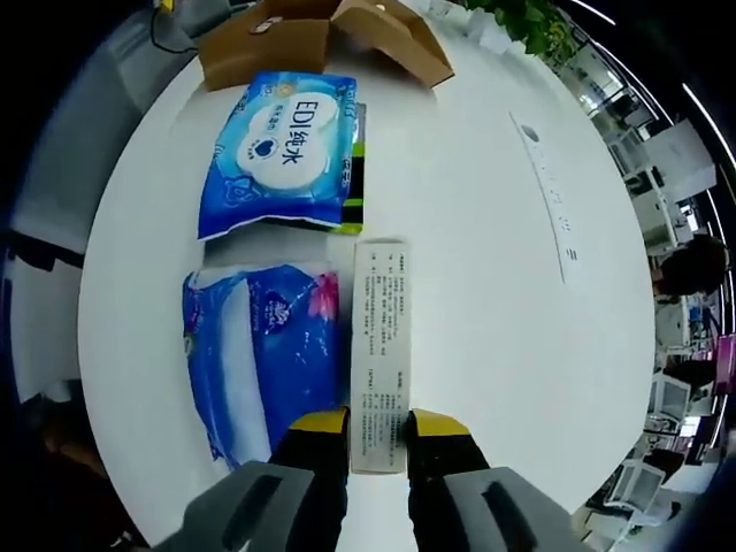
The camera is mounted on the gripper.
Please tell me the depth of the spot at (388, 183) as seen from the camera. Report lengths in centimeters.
It's roughly 19.6 centimeters from the lens.
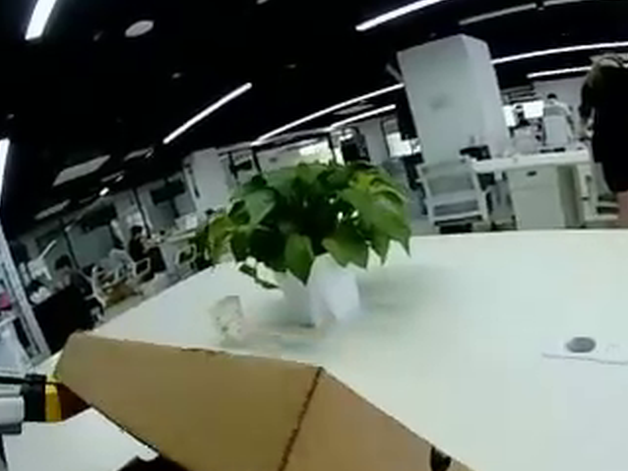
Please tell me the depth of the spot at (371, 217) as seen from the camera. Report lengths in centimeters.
It's roughly 68.7 centimeters from the lens.
